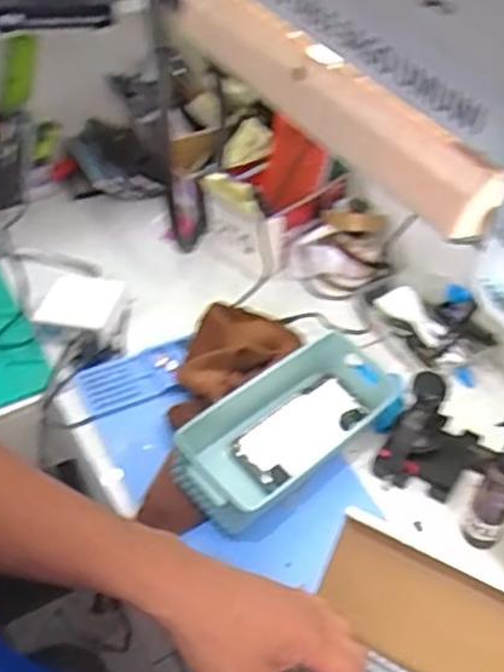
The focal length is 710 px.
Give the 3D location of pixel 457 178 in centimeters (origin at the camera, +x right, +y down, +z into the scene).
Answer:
(10.4, -7.7, 36.6)

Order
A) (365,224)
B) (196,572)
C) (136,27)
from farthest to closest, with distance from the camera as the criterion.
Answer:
(136,27)
(365,224)
(196,572)

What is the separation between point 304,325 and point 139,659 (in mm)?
857

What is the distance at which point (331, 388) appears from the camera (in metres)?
0.786

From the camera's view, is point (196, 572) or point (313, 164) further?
point (313, 164)

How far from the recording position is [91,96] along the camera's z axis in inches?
43.52

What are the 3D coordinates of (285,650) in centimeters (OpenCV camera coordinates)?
(2.0, 18.9, 40.5)

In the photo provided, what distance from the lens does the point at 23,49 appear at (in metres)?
0.996

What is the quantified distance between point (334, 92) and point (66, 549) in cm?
30.9

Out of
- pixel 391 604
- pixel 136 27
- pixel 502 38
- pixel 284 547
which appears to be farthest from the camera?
pixel 136 27

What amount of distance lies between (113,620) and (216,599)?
42.59 inches

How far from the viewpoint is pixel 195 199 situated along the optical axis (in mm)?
954

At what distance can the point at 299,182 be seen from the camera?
0.956 meters

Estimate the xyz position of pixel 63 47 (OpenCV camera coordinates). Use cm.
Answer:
(-26.3, -39.9, 109.4)

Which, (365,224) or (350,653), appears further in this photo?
(365,224)

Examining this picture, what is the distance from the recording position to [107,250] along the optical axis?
3.245ft

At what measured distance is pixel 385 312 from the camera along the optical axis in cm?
87.8

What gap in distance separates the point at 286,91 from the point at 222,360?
14.88 inches

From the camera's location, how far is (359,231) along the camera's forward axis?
2.999ft

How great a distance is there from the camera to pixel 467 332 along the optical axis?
33.32 inches

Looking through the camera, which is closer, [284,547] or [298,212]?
[284,547]

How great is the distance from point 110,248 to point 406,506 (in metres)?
0.531

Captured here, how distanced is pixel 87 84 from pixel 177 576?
2.843 ft
